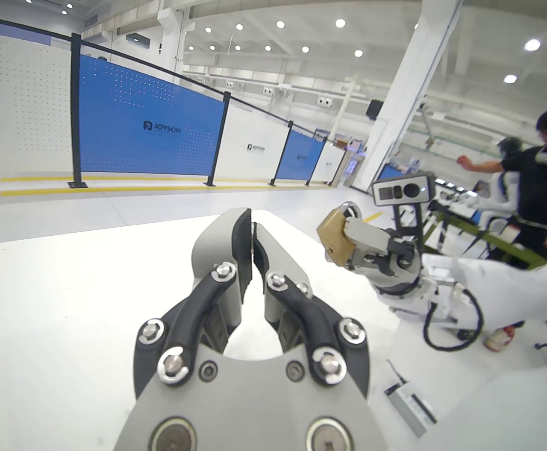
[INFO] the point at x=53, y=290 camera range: 30 cm.
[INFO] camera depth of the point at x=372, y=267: 22 cm.
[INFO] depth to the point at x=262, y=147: 324 cm.
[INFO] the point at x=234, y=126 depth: 267 cm.
